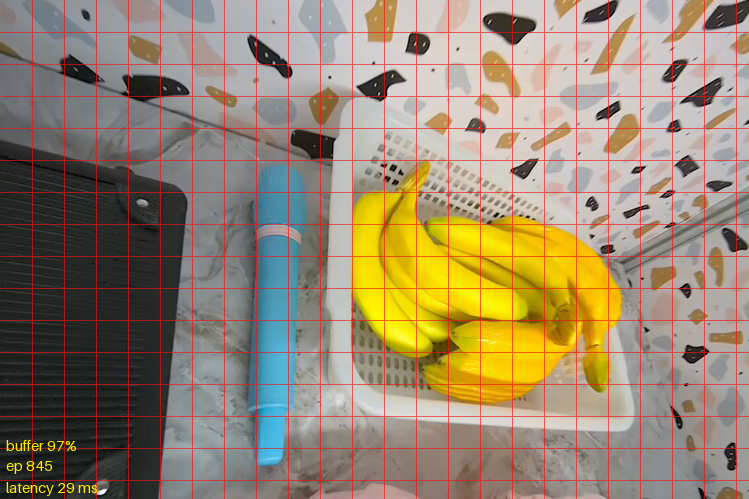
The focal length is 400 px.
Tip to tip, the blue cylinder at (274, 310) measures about 23 cm.
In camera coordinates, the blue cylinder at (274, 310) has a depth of 31 cm.
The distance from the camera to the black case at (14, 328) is 20 cm.
